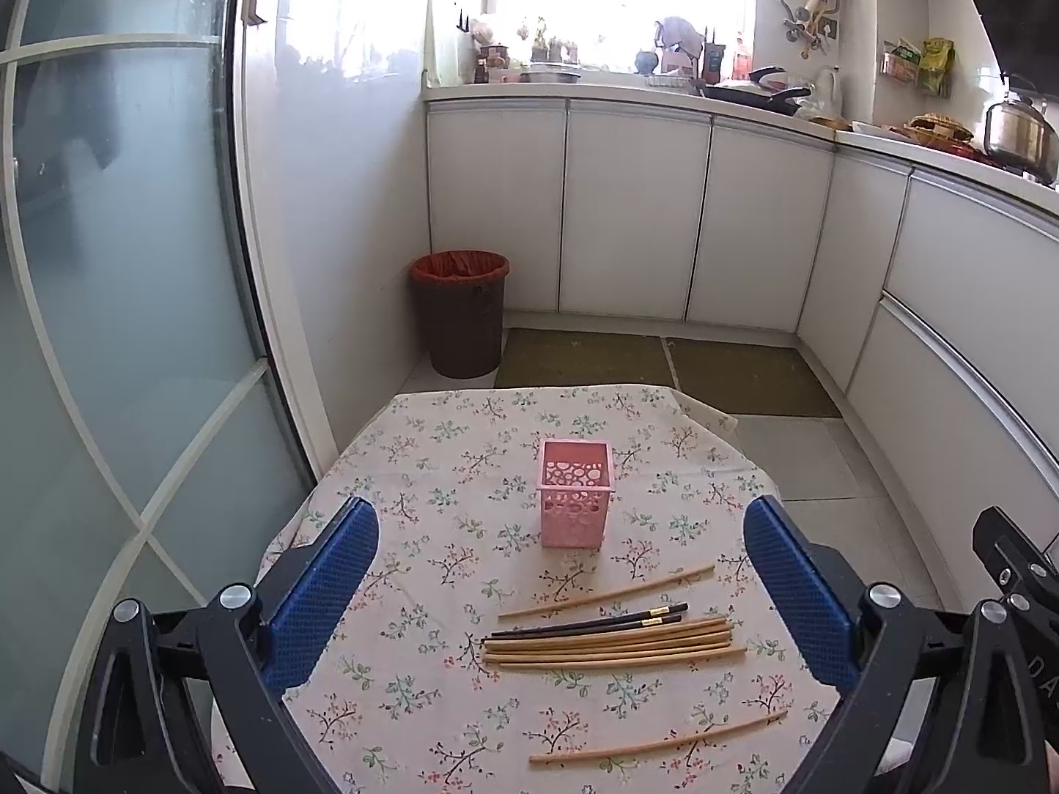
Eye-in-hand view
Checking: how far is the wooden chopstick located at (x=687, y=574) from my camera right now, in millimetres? 448 mm
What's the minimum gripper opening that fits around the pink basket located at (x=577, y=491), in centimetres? 6.8 cm
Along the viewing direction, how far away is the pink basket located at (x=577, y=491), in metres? 0.426 m
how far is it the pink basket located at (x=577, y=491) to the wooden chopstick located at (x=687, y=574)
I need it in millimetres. 163 mm
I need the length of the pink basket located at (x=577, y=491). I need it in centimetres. 12.0 cm
